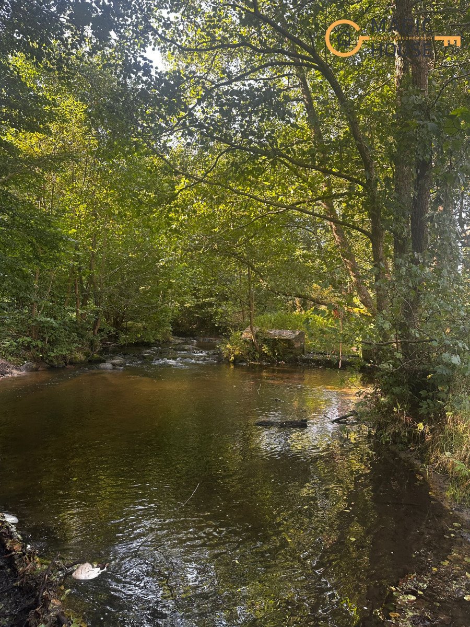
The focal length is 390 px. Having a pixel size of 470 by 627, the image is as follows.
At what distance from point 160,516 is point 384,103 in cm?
873

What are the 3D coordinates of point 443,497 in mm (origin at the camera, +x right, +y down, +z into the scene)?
(2694, 2377, 5070)

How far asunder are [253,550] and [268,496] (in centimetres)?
127

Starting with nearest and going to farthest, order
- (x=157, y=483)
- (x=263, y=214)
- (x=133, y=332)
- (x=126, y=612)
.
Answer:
1. (x=126, y=612)
2. (x=157, y=483)
3. (x=263, y=214)
4. (x=133, y=332)

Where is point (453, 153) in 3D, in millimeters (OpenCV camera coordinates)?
(3279, -2394, 5891)

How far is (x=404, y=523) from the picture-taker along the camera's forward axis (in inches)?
174

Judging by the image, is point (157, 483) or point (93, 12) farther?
point (93, 12)

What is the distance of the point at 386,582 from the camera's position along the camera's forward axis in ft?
11.1

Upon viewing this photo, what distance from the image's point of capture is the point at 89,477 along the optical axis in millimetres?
5703

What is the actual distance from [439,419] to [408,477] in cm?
104

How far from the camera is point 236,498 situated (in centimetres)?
512

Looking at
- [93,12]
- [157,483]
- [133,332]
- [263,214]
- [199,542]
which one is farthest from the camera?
[133,332]

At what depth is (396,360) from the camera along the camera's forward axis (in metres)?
6.38

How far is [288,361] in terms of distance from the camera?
1884cm

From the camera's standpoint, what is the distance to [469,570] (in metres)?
3.54

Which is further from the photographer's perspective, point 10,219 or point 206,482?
point 10,219

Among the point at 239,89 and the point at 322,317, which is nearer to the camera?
the point at 322,317

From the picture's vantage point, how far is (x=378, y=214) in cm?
696

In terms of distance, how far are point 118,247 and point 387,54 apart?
14.7m

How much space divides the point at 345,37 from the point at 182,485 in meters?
9.12

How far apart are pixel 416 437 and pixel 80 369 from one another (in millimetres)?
12903

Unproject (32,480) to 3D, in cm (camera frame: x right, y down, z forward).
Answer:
(-283, 234, 550)

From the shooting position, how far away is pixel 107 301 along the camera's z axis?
2058 cm
